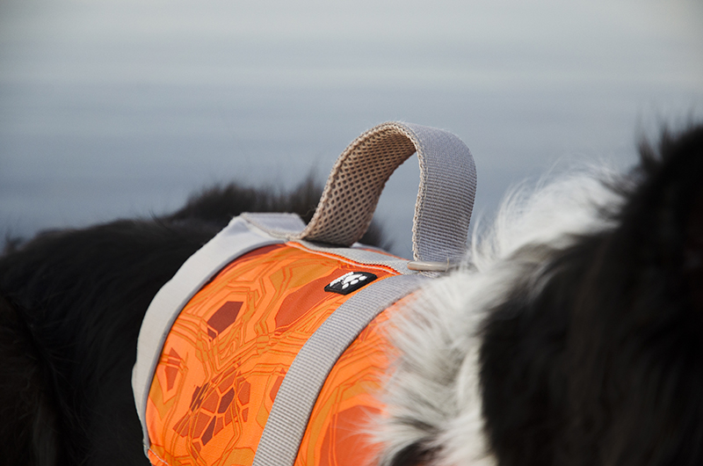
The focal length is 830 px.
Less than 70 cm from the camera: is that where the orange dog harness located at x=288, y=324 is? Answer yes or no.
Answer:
yes
